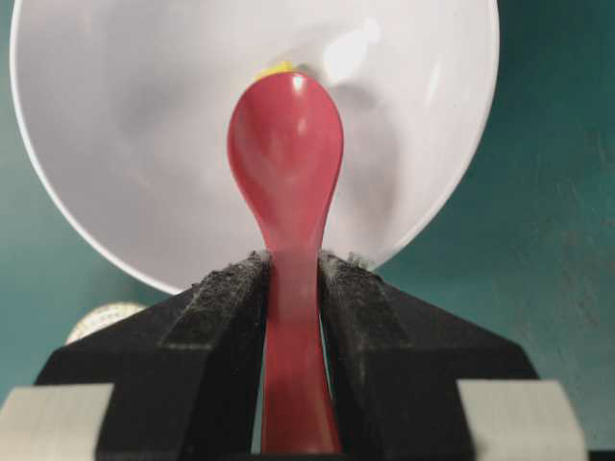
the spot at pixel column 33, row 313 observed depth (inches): 11
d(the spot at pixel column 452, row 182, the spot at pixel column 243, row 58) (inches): 4
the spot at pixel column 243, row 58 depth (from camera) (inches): 9
